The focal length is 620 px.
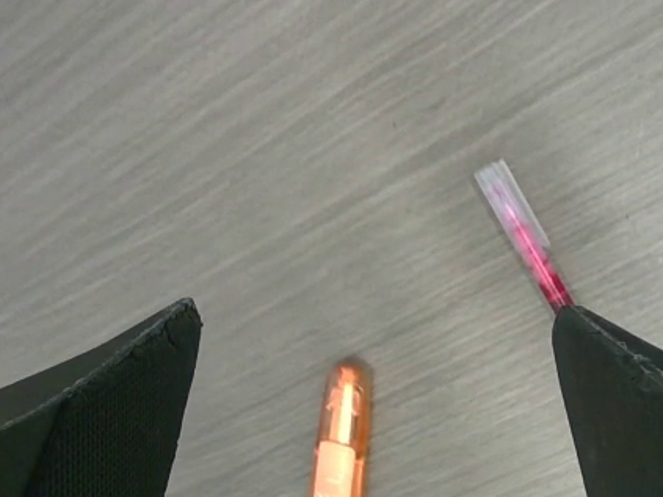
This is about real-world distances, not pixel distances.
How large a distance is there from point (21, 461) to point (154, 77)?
29.0 centimetres

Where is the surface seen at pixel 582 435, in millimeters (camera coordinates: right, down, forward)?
(53, 39, 125)

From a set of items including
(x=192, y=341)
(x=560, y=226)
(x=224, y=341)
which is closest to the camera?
(x=192, y=341)

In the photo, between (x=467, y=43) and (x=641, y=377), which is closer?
(x=641, y=377)

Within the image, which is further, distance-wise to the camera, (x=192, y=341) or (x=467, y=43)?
(x=467, y=43)

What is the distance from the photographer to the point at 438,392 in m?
0.289

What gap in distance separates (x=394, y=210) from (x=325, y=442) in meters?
0.116

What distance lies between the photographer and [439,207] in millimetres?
283

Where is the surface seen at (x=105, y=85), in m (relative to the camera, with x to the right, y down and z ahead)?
(-0.124, -0.090, 0.351)

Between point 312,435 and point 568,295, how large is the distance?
0.146 m

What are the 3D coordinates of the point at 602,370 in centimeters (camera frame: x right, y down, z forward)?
(5.2, 2.3, 11.3)

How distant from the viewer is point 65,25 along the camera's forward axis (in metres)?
0.359

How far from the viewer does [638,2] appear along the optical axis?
243mm

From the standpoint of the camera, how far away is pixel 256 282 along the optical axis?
32.3 centimetres

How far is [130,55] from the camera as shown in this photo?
0.343 m

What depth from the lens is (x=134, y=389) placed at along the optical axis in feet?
0.372

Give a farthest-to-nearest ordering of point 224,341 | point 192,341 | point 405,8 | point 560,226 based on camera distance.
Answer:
point 224,341
point 405,8
point 560,226
point 192,341

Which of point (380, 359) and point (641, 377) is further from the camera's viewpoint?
point (380, 359)

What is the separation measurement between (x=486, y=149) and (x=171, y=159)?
0.551 feet

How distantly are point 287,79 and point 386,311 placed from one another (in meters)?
0.124

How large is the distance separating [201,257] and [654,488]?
272mm

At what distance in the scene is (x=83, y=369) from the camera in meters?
0.105

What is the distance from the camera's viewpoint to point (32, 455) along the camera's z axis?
8.2 cm
